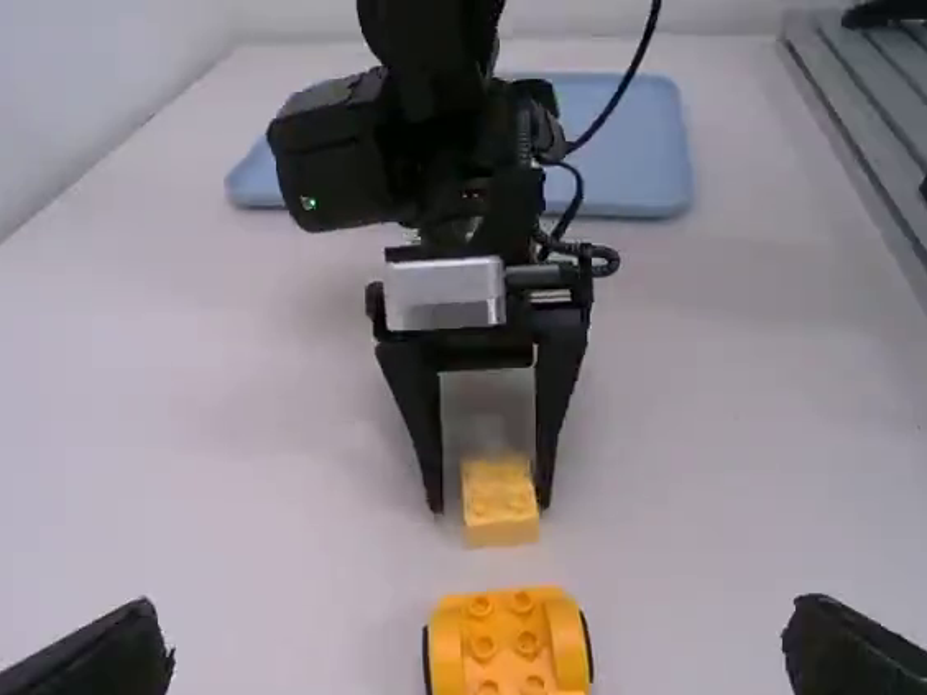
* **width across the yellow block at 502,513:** 3.2 cm.
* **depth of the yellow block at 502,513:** 28.4 cm.
